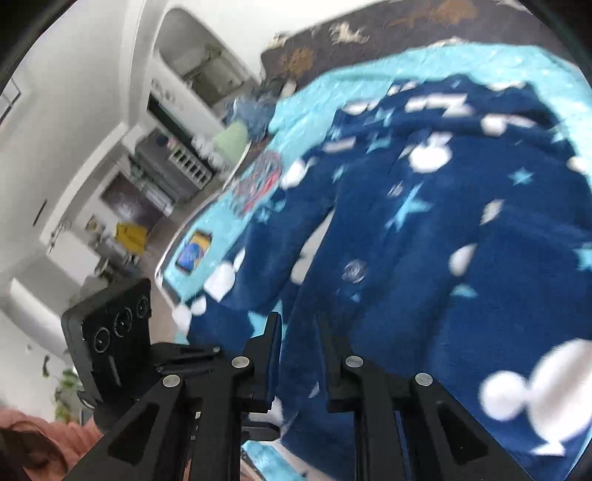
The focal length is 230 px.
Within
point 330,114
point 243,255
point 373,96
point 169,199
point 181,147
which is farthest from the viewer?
point 169,199

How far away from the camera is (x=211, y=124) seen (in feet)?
8.306

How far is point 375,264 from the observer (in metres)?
0.159

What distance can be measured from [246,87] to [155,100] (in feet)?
4.868

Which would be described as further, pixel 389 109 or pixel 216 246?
pixel 216 246

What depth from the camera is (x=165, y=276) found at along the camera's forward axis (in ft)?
2.628

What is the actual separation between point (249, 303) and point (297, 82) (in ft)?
4.340

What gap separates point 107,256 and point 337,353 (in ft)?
17.341

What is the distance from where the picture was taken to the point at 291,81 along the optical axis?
102.6 centimetres

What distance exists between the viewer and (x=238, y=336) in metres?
0.202

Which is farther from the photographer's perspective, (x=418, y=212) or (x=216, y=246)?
(x=216, y=246)

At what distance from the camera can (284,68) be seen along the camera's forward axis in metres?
1.018

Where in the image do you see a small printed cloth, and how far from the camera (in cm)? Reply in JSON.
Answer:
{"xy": [258, 177], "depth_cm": 69.7}

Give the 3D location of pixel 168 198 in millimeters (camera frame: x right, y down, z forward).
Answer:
(-2712, -1283, 4140)

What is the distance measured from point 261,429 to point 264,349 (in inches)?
2.69

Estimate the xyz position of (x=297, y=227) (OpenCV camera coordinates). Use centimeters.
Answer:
(0.0, -3.6, 25.3)

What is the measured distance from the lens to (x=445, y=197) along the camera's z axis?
0.158 metres

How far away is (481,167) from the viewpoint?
0.491ft

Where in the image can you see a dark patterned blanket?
(370, 33)
